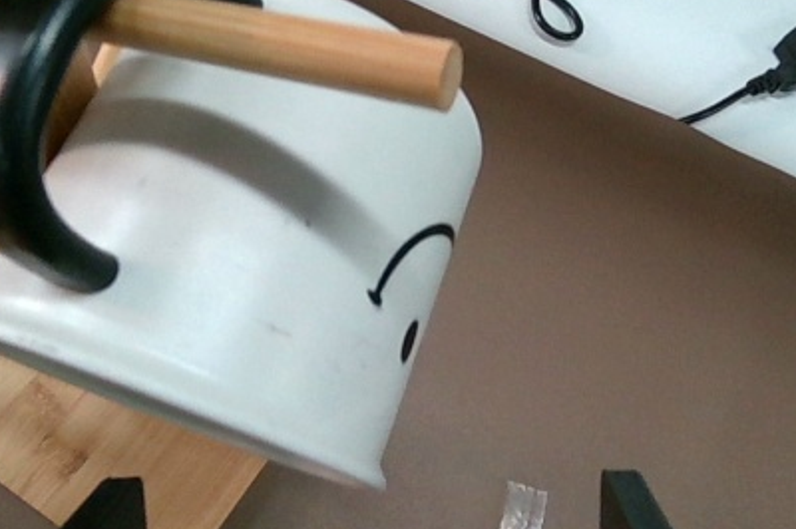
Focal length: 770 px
- In this wrist-cam shot, should you move up or down to point straight at the black handle?
- Up.
- distance left right from fingers to the black handle?
- Left 4.5 centimetres.
